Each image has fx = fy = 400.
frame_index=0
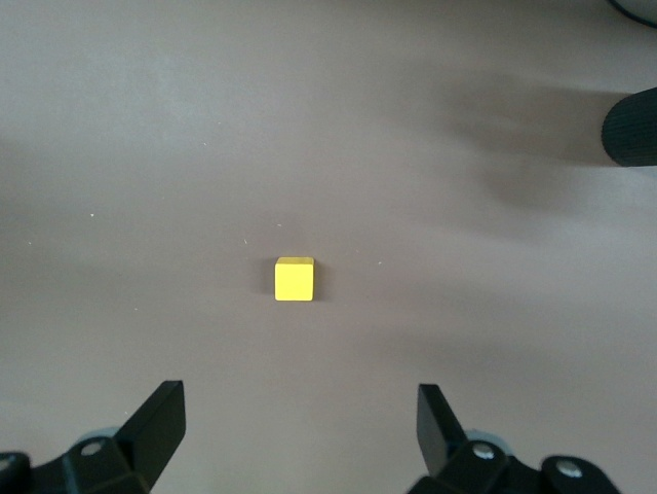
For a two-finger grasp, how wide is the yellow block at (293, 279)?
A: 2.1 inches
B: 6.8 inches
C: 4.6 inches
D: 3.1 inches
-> A
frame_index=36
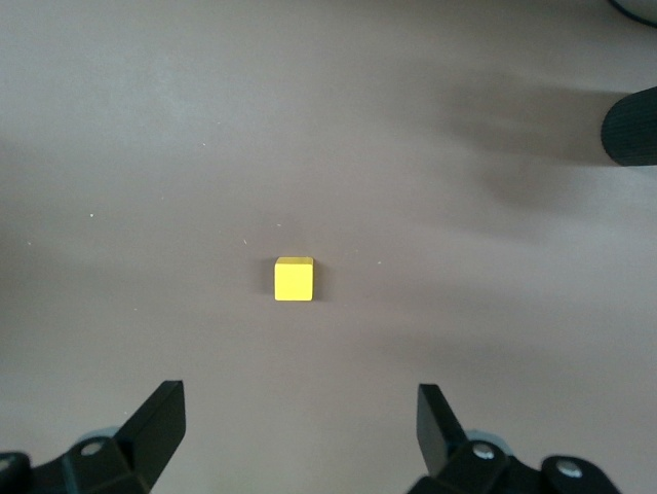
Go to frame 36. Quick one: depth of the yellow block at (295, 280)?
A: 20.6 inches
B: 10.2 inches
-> A
